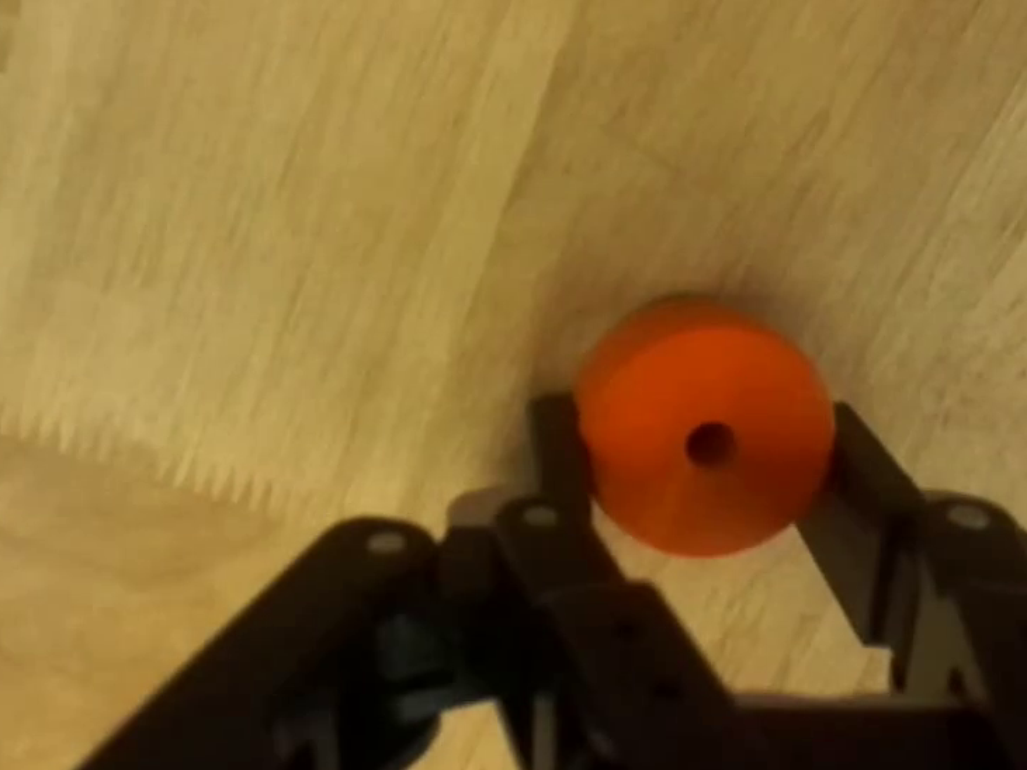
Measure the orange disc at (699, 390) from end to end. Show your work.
Real size ≈ 4.0 cm
Endpoints: (679, 295), (735, 552)
Apparent size = √((735 - 679)² + (552 - 295)²) = 263 px
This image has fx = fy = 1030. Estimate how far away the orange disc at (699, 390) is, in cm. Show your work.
Depth = focal length × real size / apparent size = 1030 × 4.0 / 263 = 15.7 cm
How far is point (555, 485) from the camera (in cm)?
13.6
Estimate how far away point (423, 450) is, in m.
0.170
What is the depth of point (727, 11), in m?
0.155
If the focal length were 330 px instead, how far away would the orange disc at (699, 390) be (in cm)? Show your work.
Depth = focal length × real size / apparent size = 330 × 4.0 / 263 = 5.0 cm
